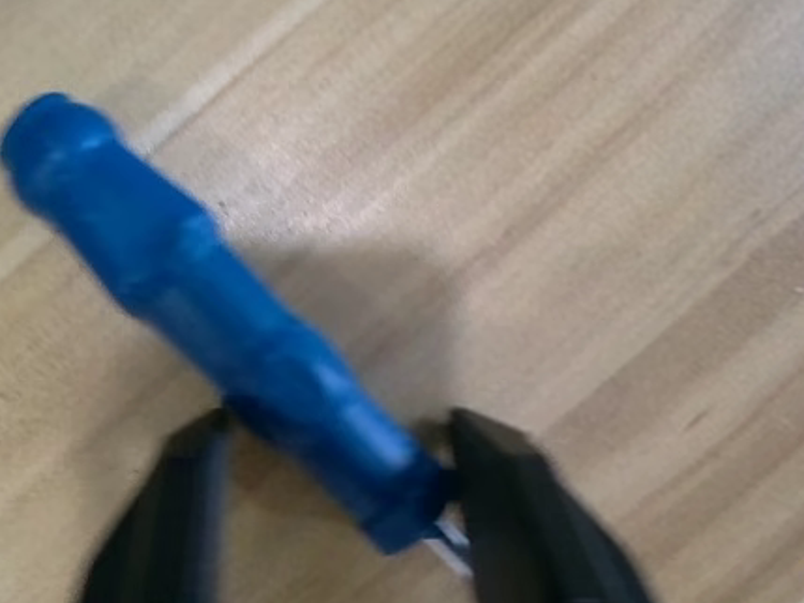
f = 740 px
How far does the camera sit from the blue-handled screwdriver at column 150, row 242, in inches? 4.4in
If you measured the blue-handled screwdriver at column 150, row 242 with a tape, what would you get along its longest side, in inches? 4.2in
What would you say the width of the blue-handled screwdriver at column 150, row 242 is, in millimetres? 16mm
